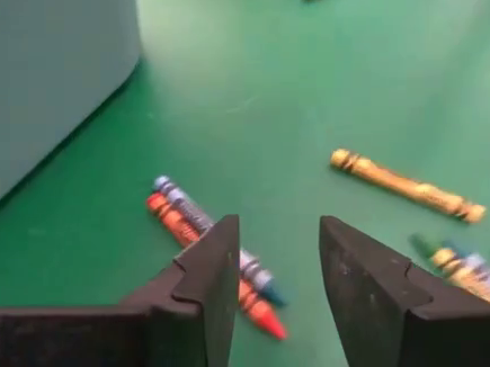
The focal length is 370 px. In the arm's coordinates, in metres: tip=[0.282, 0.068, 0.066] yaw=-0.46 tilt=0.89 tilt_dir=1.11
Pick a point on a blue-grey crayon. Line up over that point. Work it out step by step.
Blue-grey crayon: pixel (252, 271)
Where the gripper would land: (269, 284)
Error right in the picture ≈ -0.007 m
Error up in the picture ≈ 0.005 m
Picture right, in the arm's axes = (cos(yaw), sin(yaw)) = (cos(-0.46), sin(-0.46)) = (0.896, -0.444)
Picture up, in the arm's axes = (-sin(yaw), cos(yaw)) = (0.444, 0.896)
Move = error right × picture right + error up × picture up = -0.007 × (0.896, -0.444) + 0.005 × (0.444, 0.896) = (-0.004, 0.008) m
Target = tip + move = (0.282, 0.068) + (-0.004, 0.008) = (0.278, 0.076) m
Distance to move = √((-0.004)² + 0.008²) = 0.009 m
Lined up to begin with (within 0.02 m)? 0.009 < 0.02, so yes
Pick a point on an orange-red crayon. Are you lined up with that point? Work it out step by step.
Orange-red crayon: pixel (258, 310)
Where the gripper would land: (269, 284)
Error right in the picture ≈ -0.005 m
Error up in the picture ≈ -0.011 m
Picture right, in the arm's axes = (cos(yaw), sin(yaw)) = (cos(-0.46), sin(-0.46)) = (0.896, -0.444)
Picture up, in the arm's axes = (-sin(yaw), cos(yaw)) = (0.444, 0.896)
Move = error right × picture right + error up × picture up = -0.005 × (0.896, -0.444) + (-0.011) × (0.444, 0.896) = (-0.009, -0.008) m
Target = tip + move = (0.282, 0.068) + (-0.009, -0.008) = (0.273, 0.060) m
Distance to move = √((-0.009)² + (-0.008)²) = 0.012 m
Lined up (within 0.02 m)? 0.012 < 0.02, so yes
